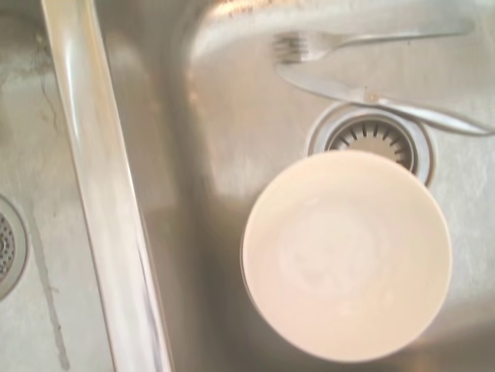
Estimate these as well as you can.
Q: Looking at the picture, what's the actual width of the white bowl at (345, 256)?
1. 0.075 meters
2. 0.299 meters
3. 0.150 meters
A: 3. 0.150 meters
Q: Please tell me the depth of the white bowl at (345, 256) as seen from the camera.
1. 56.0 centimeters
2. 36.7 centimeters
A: 2. 36.7 centimeters
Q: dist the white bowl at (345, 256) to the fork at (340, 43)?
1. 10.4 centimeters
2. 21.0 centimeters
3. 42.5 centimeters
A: 2. 21.0 centimeters
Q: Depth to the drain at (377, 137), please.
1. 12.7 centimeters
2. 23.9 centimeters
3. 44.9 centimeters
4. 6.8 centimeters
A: 3. 44.9 centimeters
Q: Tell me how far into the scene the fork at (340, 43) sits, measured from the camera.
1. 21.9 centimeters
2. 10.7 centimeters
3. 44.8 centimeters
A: 3. 44.8 centimeters
